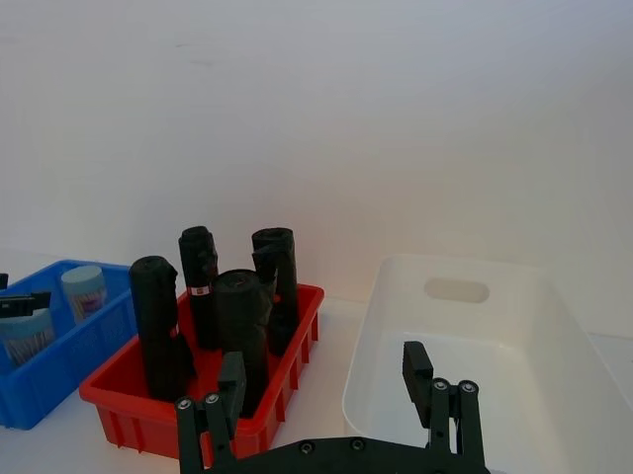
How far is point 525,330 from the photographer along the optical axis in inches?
18.55

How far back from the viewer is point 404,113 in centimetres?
49.0

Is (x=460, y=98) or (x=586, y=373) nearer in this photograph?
(x=586, y=373)

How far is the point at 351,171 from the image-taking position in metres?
0.542

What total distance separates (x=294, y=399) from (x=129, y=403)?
17.4 cm

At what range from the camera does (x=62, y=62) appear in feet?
1.980

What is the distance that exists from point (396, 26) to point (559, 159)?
25.0cm

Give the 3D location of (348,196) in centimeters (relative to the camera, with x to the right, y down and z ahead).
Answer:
(4.9, -5.9, 55.9)

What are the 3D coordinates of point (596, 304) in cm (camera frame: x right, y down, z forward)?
(38.0, 9.1, 51.9)

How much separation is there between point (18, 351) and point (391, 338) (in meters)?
0.452

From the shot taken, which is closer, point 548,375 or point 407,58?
point 548,375

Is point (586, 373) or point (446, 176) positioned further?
point (446, 176)

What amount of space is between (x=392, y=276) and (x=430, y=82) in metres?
0.243

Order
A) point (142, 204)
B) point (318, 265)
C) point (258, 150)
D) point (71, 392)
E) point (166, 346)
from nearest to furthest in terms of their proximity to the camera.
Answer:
1. point (166, 346)
2. point (71, 392)
3. point (258, 150)
4. point (318, 265)
5. point (142, 204)

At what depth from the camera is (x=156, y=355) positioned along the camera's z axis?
0.390 m

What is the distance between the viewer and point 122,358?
15.43 inches

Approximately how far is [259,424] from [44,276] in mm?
440

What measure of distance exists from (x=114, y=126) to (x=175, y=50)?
17.2 centimetres

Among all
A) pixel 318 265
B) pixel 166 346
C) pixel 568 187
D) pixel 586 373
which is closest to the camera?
pixel 586 373

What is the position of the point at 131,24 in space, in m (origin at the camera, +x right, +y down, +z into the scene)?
(-0.260, -0.303, 0.547)

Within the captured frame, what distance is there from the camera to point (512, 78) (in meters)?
0.440

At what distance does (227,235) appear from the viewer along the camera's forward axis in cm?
65.0

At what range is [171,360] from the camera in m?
0.400
